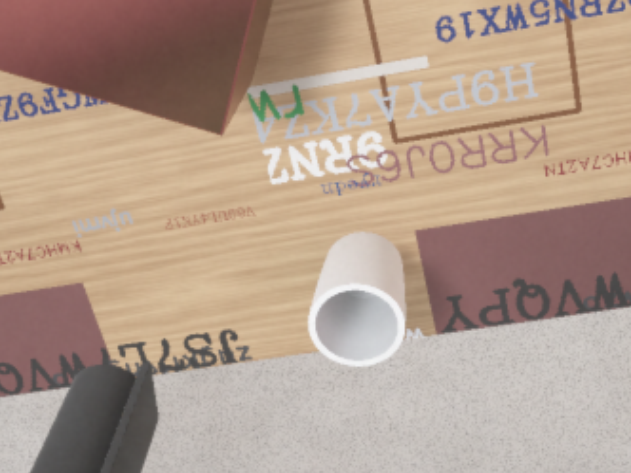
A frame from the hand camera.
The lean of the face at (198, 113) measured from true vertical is 90 deg.
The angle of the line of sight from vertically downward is 29 deg.
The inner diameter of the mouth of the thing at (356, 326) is 0.034 metres.
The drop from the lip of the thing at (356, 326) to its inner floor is 0.045 metres.
